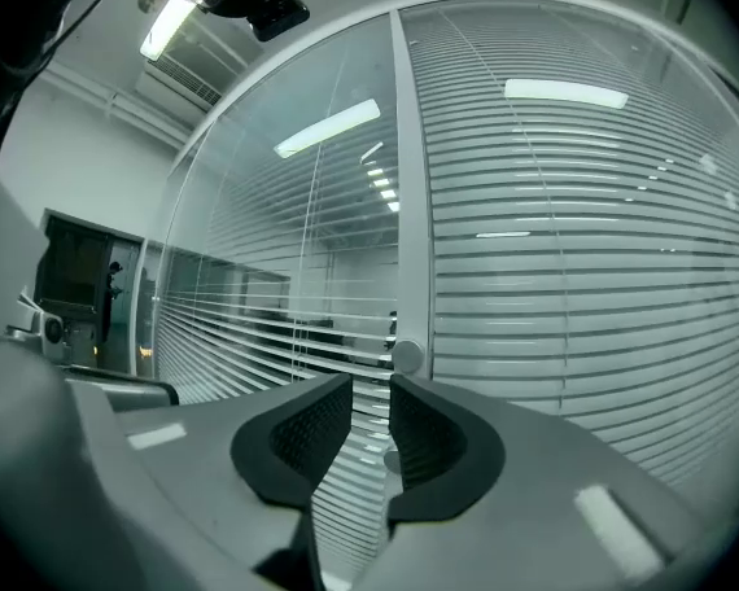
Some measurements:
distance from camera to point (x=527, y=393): 16 cm
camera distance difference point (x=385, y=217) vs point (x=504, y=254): 7 cm
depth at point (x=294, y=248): 32 cm
